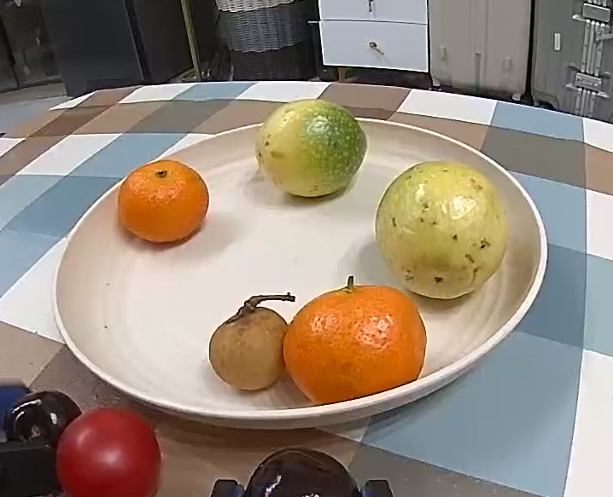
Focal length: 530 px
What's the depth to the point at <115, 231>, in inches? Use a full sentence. The z-distance from the camera to the point at <115, 231> is 9.4 inches.
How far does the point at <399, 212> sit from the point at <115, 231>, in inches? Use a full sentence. As the crow flies, the point at <115, 231> to the point at <399, 212> is 5.4 inches.
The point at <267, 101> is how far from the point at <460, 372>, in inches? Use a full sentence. distance from the point at <460, 372> to the point at <267, 101> is roughly 12.1 inches
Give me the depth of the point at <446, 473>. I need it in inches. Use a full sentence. Along the camera's viewing axis, the point at <446, 473> is 5.5 inches out.
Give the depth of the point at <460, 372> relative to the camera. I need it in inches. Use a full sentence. From where the picture was taken, the point at <460, 372> is about 5.4 inches away.
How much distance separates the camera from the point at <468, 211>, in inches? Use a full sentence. The distance between the lens and the point at <468, 211> is 6.5 inches.
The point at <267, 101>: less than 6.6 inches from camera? No
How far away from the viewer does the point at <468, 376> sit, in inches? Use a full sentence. The point at <468, 376> sits 6.6 inches from the camera.
